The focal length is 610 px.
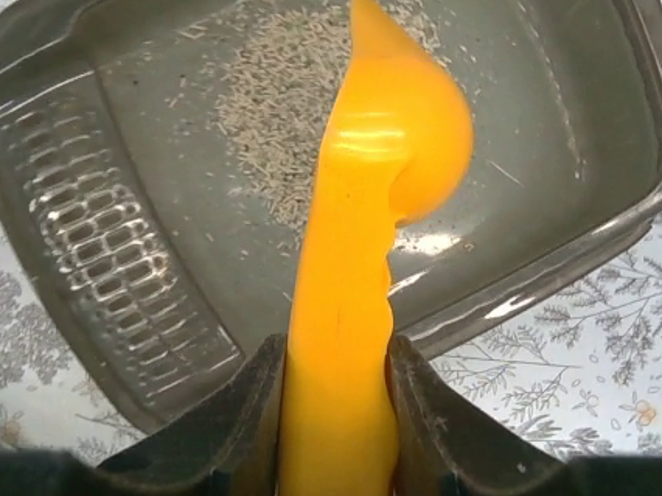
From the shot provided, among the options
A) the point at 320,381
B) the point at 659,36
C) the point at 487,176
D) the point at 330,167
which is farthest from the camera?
the point at 487,176

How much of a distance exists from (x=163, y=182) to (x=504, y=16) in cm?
24.5

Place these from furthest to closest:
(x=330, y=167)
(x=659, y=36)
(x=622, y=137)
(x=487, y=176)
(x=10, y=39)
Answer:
(x=487, y=176) → (x=622, y=137) → (x=659, y=36) → (x=10, y=39) → (x=330, y=167)

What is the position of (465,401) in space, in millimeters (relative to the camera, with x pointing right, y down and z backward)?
(22, 25, -99)

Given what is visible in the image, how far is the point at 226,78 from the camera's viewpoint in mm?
389

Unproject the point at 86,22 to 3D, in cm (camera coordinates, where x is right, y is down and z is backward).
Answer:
(-11.8, -10.9, -30.0)

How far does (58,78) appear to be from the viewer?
0.31 meters

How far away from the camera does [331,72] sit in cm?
38.6

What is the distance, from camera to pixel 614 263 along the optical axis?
41.2 centimetres

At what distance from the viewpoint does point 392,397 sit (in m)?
0.12

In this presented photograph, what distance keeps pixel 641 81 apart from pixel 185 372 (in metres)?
0.30

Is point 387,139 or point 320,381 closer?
point 320,381

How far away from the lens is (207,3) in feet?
1.24

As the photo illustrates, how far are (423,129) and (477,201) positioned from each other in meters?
0.24

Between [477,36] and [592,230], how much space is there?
16.7 cm

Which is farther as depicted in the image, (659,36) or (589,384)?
(589,384)

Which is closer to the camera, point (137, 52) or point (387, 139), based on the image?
point (387, 139)

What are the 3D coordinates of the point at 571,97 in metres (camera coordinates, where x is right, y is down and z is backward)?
(0.157, -0.098, -0.397)

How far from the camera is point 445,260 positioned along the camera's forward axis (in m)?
0.40

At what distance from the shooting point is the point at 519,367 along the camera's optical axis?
0.41 meters

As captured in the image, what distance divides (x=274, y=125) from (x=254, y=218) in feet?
0.20

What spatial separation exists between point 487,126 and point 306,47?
127mm

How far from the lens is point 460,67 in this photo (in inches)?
15.68
